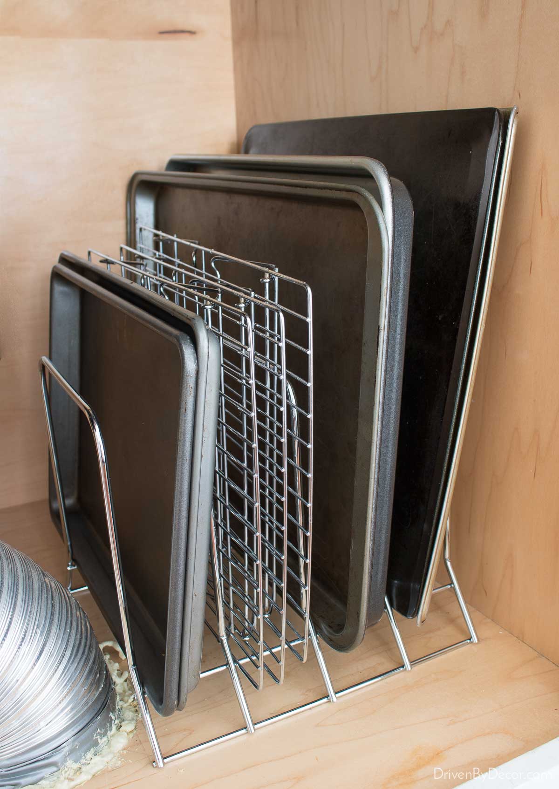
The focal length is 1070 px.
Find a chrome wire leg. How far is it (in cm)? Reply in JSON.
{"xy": [111, 529], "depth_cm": 62.1}
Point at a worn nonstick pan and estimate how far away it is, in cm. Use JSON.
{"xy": [436, 294], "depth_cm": 65.9}
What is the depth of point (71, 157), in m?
0.91
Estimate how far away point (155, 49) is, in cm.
91.9
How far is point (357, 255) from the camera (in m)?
0.62
